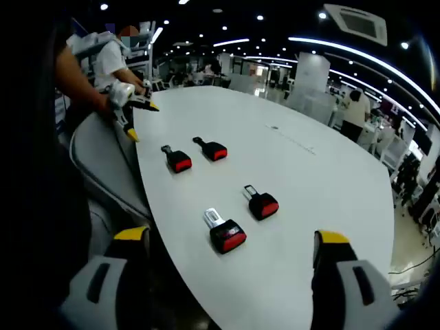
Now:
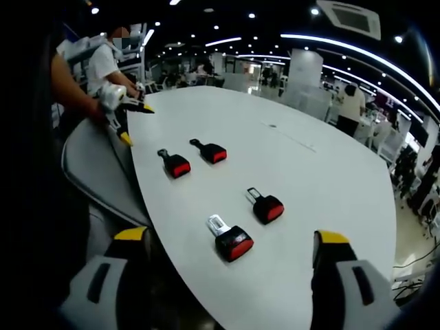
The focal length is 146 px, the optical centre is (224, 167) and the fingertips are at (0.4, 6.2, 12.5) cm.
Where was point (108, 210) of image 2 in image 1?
[113, 199]
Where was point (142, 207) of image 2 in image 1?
[144, 199]
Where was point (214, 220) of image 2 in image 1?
[210, 213]
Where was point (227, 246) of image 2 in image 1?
[220, 238]
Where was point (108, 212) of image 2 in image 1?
[110, 206]
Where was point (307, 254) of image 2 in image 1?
[306, 253]
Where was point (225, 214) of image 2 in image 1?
[222, 208]
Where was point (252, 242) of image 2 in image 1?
[245, 236]
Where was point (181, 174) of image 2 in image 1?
[182, 169]
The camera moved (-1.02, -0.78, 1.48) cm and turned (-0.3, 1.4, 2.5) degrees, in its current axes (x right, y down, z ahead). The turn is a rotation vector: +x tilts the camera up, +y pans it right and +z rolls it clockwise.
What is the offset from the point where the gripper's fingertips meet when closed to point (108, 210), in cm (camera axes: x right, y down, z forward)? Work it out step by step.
In image 1: (113, 199)
Lens distortion: too large to triangulate
Depth by eye ≈ 17.0 cm
Right of the camera ≈ -18.3 cm
Down from the camera ≈ 6.7 cm
From the fingertips = (right, down, depth) - fingertips = (-18.3, 6.7, 17.0) - (0.4, 6.2, 12.5) = (-18.7, 0.5, 4.5) cm
Between the fingers? no
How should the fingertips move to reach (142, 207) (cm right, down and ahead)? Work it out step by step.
In image 1: (144, 199)
Lens distortion: too large to triangulate
Depth by eye ≈ 28.5 cm
Right of the camera ≈ -18.6 cm
Down from the camera ≈ 8.9 cm
From the fingertips = (right, down, depth) - fingertips = (-18.6, 8.9, 28.5) - (0.4, 6.2, 12.5) = (-19.0, 2.7, 16.0) cm
Between the fingers? no
